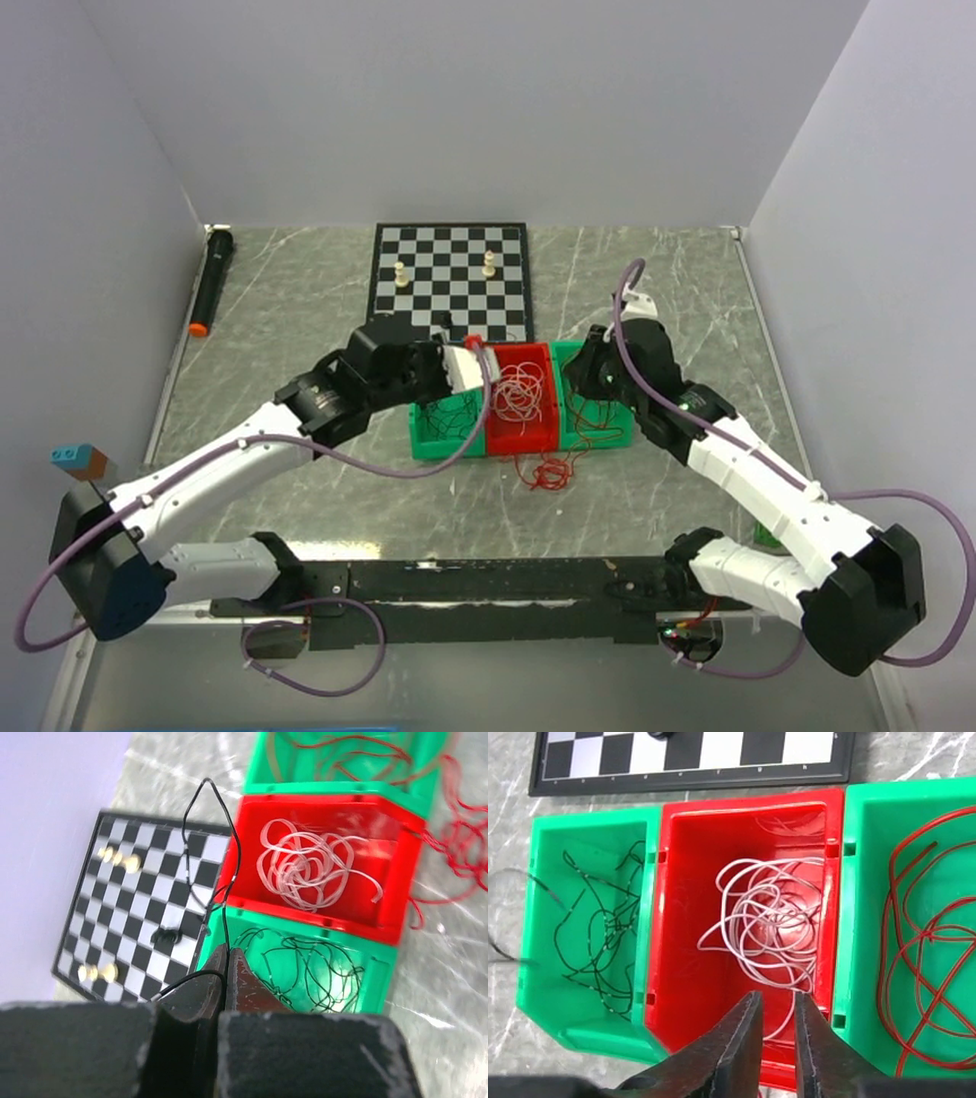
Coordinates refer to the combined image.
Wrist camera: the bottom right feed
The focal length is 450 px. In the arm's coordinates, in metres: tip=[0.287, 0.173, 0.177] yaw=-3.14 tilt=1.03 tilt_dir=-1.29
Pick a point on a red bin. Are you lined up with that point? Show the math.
Red bin: pixel (678, 928)
Where the gripper would land if lowered straight down: (857, 997)
Gap right in the picture ≈ -0.119 m
Gap up in the picture ≈ 0.042 m
Picture right, in the arm's axes = (cos(yaw), sin(yaw)) = (cos(-3.14), sin(-3.14)) = (-1.000, -0.002)
Picture up, in the arm's axes = (-sin(yaw), cos(yaw)) = (0.002, -1.000)
Move = gap right · picture right + gap up · picture up = -0.119 · (-1.000, -0.002) + 0.042 · (0.002, -1.000) = (0.119, -0.042) m
Goal = tip + move = (0.287, 0.173) + (0.119, -0.042) = (0.406, 0.131) m
Length of the move = √(0.119² + (-0.042)²) = 0.126 m
Lined up (within 0.02 m)? 0.126 ≥ 0.02, so no
